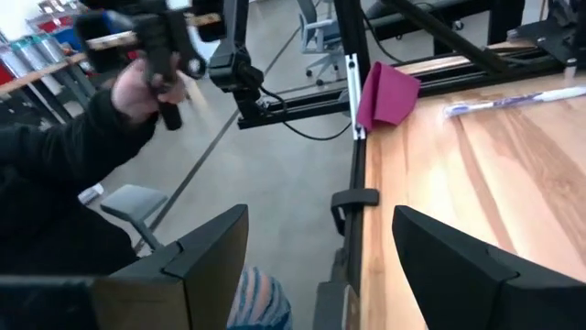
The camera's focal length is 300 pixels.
Say how far the tool tip is from the magenta cloth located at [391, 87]. Measure in centimeters.
42.5 centimetres
